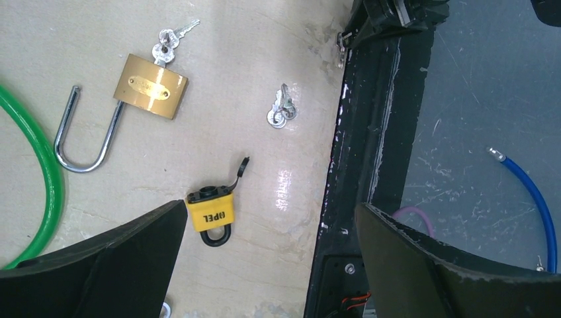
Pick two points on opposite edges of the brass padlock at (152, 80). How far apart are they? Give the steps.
True size ≈ 4.4 cm
Opposite edges: (142, 108), (159, 66)
Apparent size = √((159 − 142)² + (108 − 66)²) = 45 px
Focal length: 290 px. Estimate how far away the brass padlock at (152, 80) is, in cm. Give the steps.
Depth = focal length × true size ÷ apparent size = 290 × 4.4 ÷ 45 = 28.4 cm
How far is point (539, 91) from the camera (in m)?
0.420
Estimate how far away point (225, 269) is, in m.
0.336
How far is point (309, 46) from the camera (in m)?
0.324
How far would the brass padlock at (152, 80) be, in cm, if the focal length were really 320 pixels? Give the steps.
Depth = focal length × true size ÷ apparent size = 320 × 4.4 ÷ 45 = 31.3 cm
